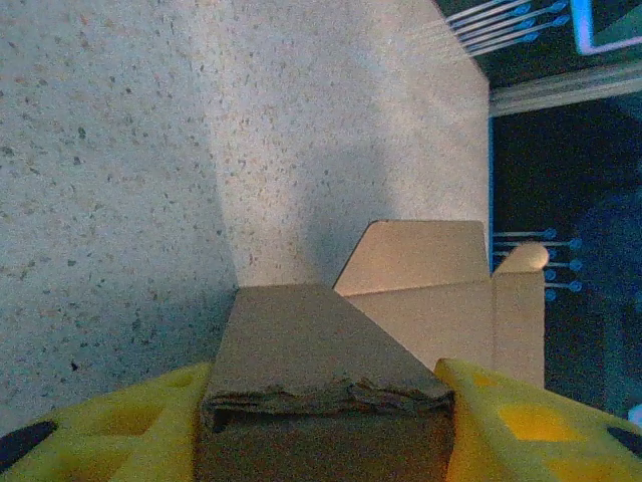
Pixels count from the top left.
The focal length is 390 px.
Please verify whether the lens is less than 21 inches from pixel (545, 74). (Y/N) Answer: N
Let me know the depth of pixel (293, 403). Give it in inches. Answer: around 2.9 inches
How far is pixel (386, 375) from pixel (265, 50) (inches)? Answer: around 8.7 inches
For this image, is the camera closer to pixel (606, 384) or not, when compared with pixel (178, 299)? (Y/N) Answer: N
